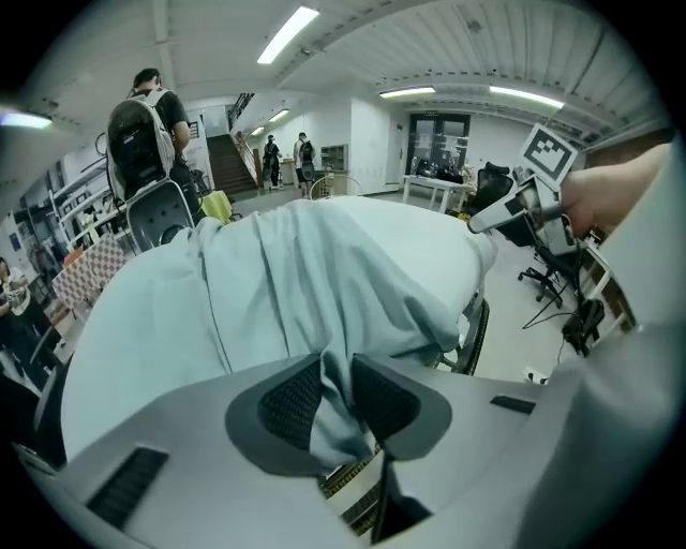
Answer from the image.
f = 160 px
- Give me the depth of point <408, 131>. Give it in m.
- roughly 3.90 meters
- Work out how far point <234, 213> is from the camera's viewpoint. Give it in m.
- roughly 2.88 meters
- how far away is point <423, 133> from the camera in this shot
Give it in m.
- roughly 3.71 meters
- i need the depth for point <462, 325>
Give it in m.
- roughly 0.30 meters
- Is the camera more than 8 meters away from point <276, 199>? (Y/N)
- N
